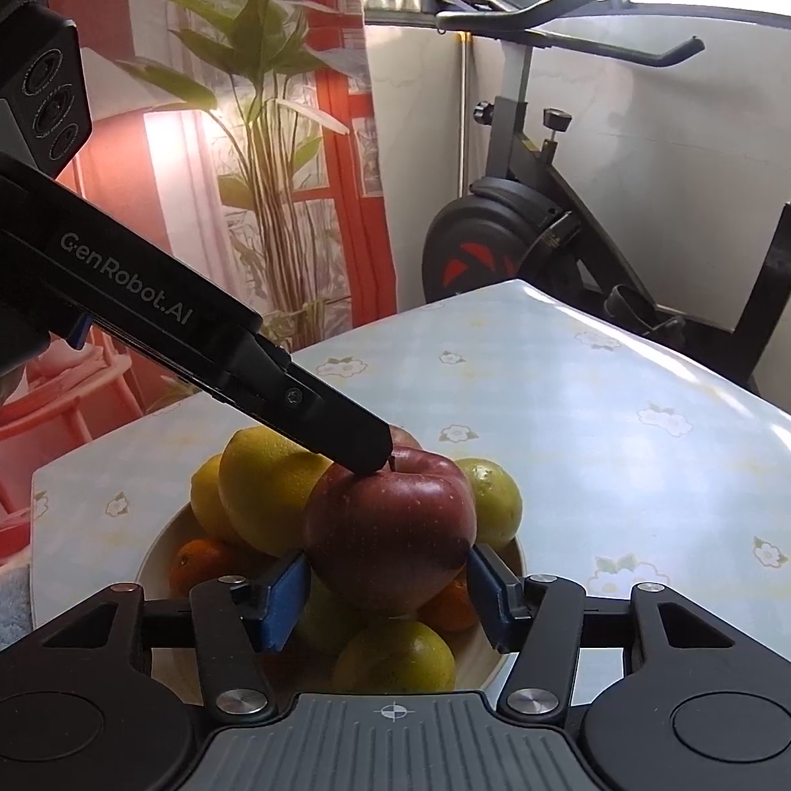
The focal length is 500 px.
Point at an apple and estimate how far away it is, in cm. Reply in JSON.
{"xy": [386, 538], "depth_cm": 12.1}
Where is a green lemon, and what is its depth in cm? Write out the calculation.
Location: (497, 496)
Edges: (483, 459), (506, 545)
Span in the image = sqrt((506 - 483)^2 + (545 - 459)^2) = 89 px
Actual span ≈ 4.2 cm
Depth = focal length * actual span / span in the image = 500 * 4.2 / 89 = 23.6 cm
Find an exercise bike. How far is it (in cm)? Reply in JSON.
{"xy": [519, 224], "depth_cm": 88.4}
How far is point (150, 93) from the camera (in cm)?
49.6
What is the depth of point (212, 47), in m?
0.508
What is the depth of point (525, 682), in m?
0.061
